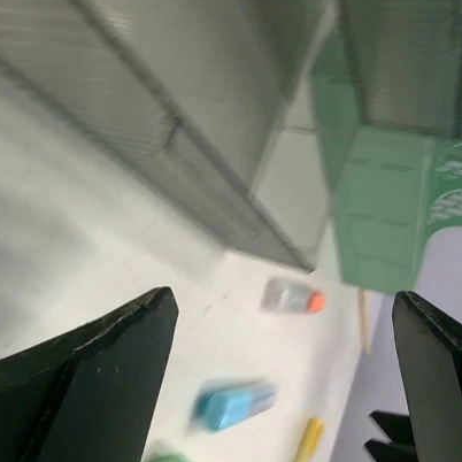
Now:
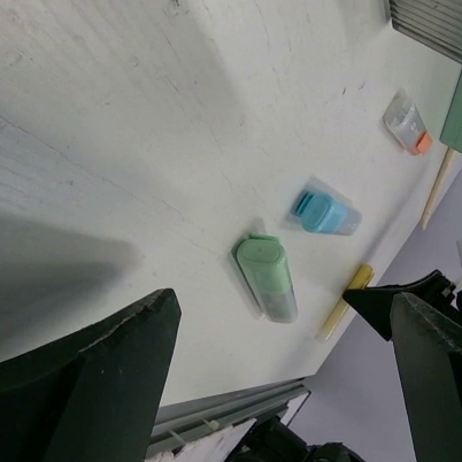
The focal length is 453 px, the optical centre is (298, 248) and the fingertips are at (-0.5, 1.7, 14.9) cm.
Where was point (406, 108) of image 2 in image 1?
[281, 289]
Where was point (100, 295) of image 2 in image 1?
out of view
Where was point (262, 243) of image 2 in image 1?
out of view
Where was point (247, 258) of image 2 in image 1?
out of view
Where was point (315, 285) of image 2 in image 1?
[257, 461]
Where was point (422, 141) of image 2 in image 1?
[314, 303]
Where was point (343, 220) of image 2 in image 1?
[249, 404]
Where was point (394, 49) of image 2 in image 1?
[246, 260]
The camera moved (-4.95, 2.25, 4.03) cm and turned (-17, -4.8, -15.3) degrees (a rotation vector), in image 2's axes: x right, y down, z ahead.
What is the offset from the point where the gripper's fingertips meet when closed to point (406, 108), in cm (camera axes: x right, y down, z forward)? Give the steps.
Match in image 1: (281, 289)
Lens distortion: small
Without the rotation = (281, 289) rotated by (17, 4.8, 15.3) degrees = (327, 154)
Shift in x = 327 - 406 = -79 px
Pixels from centre = 327 - 298 = 29 px
Depth = (focal length · move right - pixels from centre · move ahead) / shift = (453 · (-4.95) - 29 · 4.03) / (-79) = (-2242.35 - 116.87) / (-79) = -2359.22 / (-79) = 29.9 cm
Right of the camera = (x - centre x) · depth / focal length = (406 - 298) · 29.9 / 453 = 7.1 cm
Down from the camera = (y - centre y) · depth / focal length = (108 - 248) · 29.9 / 453 = -9.2 cm
Offset = (right, down, depth) - fingertips = (7.1, -9.2, 29.9) - (-0.5, 1.7, 14.9) = (7.6, -10.9, 15.0) cm
If I closed now, would that point be between the fingertips? no
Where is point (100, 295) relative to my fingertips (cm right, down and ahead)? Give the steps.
Match in image 1: out of view, so can't triangulate
Estimated depth ≈ 14.6 cm
Right of the camera = (x - centre x) · depth / focal length = (100 - 298) · 14.6 / 453 = -6.4 cm
Down from the camera = (y - centre y) · depth / focal length = (295 - 248) · 14.6 / 453 = 1.5 cm
Offset = (right, down, depth) - fingertips = (-6.4, 1.5, 14.6) - (-0.5, 1.7, 14.9) = (-5.9, -0.2, -0.3) cm
If I closed now, would that point be between the fingertips? no
